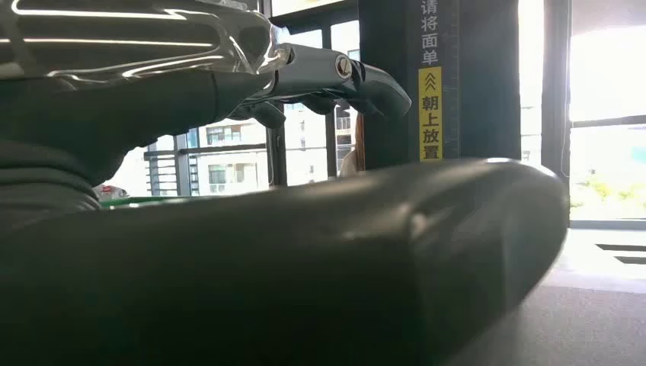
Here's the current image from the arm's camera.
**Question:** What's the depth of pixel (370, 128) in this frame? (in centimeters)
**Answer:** Close to 35.1 cm.

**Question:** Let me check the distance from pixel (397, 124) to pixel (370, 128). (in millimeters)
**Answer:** Around 28 mm.

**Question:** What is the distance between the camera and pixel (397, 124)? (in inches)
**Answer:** 13.5 in from the camera.

